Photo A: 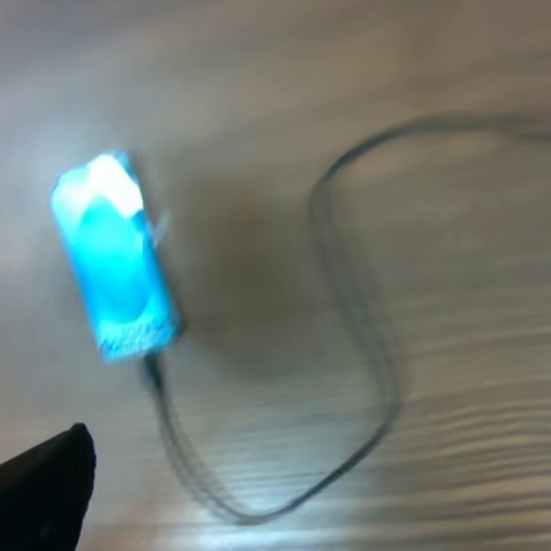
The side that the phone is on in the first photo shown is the left.
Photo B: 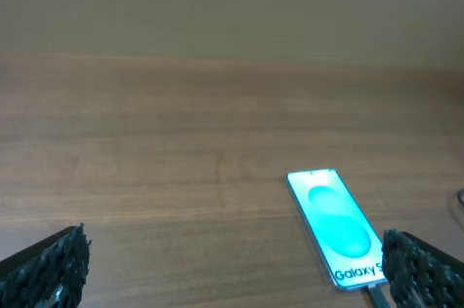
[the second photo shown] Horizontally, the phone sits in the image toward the right.
